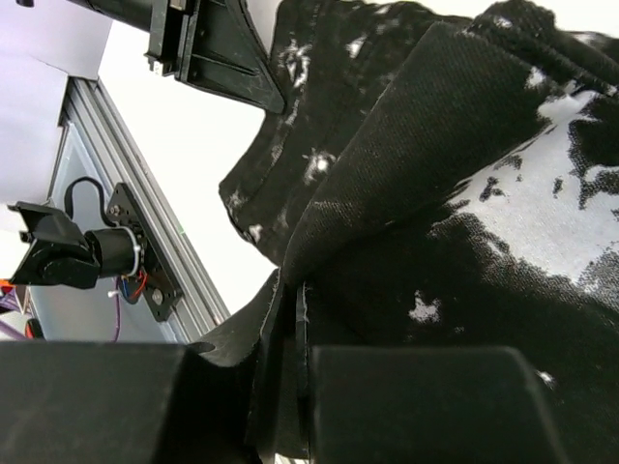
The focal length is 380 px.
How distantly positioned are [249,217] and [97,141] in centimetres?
40.8

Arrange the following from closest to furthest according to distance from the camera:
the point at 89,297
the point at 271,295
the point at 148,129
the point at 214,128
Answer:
the point at 271,295 < the point at 214,128 < the point at 148,129 < the point at 89,297

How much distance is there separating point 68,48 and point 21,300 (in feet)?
2.240

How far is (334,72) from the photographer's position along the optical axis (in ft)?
0.865

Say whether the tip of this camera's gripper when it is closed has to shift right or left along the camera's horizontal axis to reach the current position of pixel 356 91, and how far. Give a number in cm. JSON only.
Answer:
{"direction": "right", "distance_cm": 3.7}

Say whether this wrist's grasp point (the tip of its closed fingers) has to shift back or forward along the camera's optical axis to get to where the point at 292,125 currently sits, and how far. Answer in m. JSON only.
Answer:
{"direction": "forward", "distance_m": 0.143}

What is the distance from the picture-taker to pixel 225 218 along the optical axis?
38.7cm

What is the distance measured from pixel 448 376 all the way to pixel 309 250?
0.302 ft

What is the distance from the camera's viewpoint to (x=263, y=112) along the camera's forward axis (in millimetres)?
338

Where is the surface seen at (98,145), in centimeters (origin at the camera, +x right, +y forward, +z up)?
(-32.9, 58.3, 14.4)

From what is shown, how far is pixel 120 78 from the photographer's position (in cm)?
51.3

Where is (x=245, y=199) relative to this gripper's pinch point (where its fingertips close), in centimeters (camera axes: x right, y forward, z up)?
(-4.8, 16.8, 4.8)

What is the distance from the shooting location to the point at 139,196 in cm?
50.7

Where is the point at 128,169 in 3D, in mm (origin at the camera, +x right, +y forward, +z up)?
(-253, 524, 95)

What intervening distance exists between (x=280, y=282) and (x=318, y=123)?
179 mm

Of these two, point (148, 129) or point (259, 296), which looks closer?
point (259, 296)

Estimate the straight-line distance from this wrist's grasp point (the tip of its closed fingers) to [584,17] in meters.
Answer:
0.193

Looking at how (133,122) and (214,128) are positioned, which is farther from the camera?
(133,122)

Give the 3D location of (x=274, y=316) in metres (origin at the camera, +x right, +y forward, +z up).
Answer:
(-0.009, 0.097, -0.020)

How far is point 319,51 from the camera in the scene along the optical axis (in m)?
0.271

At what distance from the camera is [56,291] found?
0.767m

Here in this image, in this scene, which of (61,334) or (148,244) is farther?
(61,334)

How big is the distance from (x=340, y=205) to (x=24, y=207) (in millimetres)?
423

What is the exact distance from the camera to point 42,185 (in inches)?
28.06

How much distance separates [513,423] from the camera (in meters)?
0.030

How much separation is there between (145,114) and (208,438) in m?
0.512

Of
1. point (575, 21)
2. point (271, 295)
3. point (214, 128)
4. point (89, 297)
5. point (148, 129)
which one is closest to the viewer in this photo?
point (271, 295)
